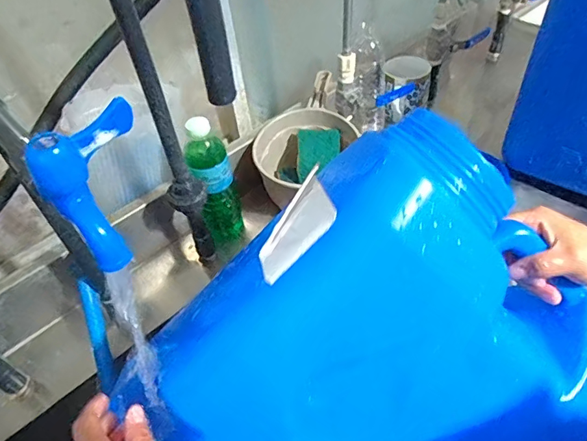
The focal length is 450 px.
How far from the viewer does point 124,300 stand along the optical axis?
12.08 inches

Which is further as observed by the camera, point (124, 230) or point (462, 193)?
point (124, 230)

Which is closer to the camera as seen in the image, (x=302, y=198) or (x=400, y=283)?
(x=400, y=283)

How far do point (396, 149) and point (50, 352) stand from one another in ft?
1.816

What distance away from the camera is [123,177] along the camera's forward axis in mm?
627

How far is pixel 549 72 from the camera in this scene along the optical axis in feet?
2.069

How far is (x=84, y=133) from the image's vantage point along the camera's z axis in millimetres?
265

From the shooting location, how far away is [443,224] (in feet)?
1.023

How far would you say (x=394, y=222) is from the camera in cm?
30.2

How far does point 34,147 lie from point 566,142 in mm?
702

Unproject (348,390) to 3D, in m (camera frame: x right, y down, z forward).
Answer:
(0.041, 0.127, 0.335)

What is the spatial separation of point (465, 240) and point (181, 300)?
0.576 metres

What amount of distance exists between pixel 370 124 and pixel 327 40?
16.50 inches

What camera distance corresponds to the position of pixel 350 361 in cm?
32.9

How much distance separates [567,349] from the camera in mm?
388

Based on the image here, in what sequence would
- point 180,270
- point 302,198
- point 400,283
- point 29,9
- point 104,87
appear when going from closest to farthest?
point 400,283
point 302,198
point 29,9
point 104,87
point 180,270

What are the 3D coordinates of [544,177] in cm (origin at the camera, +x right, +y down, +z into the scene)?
(40.6, -6.9, 72.4)

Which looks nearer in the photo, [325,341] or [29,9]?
[325,341]

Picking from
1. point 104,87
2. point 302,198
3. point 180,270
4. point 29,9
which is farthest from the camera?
point 180,270

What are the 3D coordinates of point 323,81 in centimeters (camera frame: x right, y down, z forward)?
(5.4, -25.2, 81.4)

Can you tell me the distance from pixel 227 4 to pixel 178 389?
56.2 cm

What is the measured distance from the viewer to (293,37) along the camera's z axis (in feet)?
3.946
